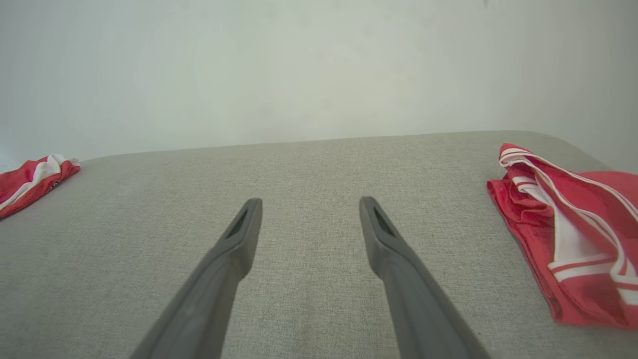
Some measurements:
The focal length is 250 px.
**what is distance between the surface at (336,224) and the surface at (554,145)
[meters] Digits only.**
0.377

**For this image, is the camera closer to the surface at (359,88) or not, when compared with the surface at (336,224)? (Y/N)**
N

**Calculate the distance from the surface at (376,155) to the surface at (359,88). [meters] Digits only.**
0.257

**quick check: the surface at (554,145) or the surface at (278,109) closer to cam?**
surface at (554,145)

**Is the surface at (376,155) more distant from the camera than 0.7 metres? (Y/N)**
N

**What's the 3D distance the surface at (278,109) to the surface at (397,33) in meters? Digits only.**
0.306

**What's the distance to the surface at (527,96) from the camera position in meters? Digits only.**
0.504

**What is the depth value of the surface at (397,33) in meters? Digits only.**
0.480

